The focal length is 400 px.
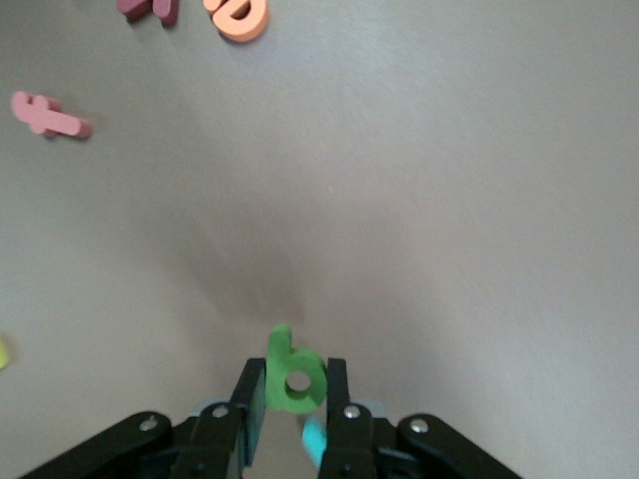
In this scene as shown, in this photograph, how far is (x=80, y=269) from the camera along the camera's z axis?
0.657ft

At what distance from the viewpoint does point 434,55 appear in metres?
0.17

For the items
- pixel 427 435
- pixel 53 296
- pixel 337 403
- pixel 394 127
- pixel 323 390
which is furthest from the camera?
pixel 53 296

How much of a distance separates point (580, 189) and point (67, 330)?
0.858ft

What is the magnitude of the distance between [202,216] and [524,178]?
151 mm

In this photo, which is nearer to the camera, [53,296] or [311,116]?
[311,116]

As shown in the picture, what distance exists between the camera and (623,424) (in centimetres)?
19.1

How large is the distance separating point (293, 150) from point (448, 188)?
7.3cm

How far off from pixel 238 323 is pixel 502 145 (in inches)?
5.95

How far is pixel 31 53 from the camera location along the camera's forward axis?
0.18 m

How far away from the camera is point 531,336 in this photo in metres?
0.19

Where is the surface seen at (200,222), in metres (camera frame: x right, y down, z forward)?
(-0.057, -0.008, 0.192)

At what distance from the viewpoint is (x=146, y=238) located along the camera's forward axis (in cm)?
19.5

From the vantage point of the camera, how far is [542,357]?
0.19 metres

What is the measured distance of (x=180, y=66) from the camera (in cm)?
18.1

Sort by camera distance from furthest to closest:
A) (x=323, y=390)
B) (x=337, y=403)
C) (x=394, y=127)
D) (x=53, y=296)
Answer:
(x=53, y=296)
(x=394, y=127)
(x=323, y=390)
(x=337, y=403)

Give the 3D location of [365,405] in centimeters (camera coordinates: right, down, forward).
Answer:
(2.3, 8.1, 19.1)

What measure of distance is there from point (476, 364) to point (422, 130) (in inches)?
4.56

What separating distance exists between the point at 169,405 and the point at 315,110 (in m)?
0.17

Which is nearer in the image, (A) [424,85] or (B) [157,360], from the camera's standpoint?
(A) [424,85]

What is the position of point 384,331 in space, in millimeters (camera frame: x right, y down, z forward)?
(32, 45, 193)

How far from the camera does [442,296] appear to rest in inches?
7.42

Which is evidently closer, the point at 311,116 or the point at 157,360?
the point at 311,116
